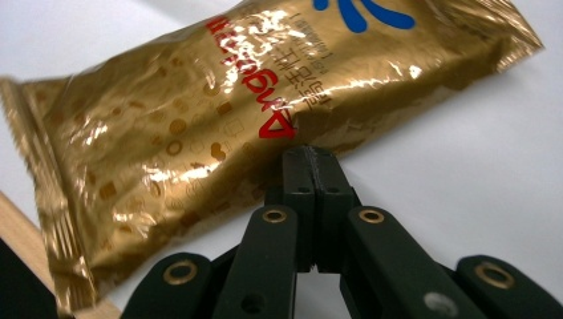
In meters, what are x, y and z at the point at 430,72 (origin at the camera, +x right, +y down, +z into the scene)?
(0.058, -0.034, 0.112)

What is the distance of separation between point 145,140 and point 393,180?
0.402ft

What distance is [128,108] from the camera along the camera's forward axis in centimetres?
11.3

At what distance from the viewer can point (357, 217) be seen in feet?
0.24

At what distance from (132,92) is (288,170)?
74 millimetres

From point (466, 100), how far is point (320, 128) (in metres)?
0.10

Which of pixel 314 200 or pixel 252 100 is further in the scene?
pixel 252 100

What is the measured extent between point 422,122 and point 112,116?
153mm

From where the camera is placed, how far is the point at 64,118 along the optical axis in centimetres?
11.7

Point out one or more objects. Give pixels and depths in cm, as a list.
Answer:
- shiny wrapper (219,120): 10.6 cm

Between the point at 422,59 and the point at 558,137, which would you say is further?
the point at 558,137

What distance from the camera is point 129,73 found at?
0.403 feet

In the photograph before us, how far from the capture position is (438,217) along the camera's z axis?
0.15m

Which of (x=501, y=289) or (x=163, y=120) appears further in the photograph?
(x=163, y=120)

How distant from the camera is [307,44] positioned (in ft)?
0.38

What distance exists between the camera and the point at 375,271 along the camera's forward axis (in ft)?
0.19

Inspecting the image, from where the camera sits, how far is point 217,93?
0.361 ft

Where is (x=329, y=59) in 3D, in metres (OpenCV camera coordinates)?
(0.019, -0.039, 0.113)
